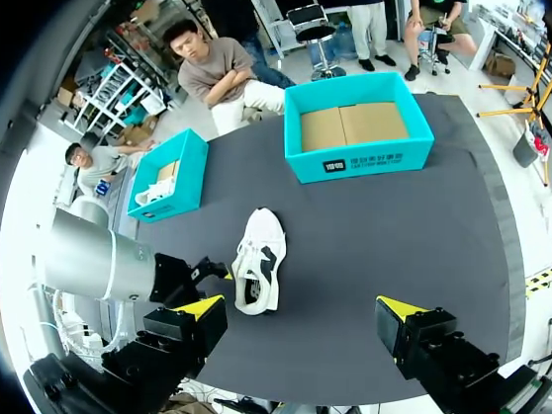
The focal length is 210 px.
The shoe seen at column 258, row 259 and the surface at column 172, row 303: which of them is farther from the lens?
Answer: The shoe seen at column 258, row 259.
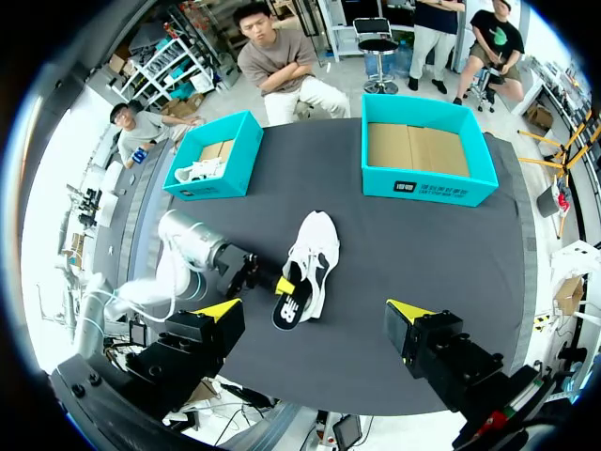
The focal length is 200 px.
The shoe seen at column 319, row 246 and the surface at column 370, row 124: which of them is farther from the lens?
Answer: The surface at column 370, row 124.
